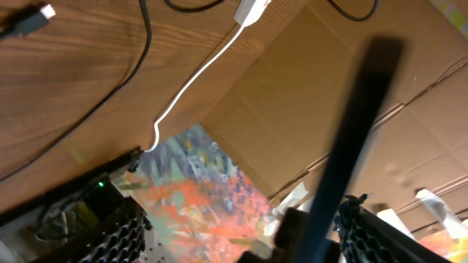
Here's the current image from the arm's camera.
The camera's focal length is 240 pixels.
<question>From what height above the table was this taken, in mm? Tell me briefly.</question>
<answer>The lens's height over the table is 169 mm.</answer>
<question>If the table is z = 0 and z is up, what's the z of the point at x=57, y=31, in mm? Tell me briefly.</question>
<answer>Measured up from the table, the point at x=57, y=31 is at 0 mm.</answer>
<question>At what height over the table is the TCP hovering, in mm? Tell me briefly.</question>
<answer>The tool tip's height over the table is 189 mm.</answer>
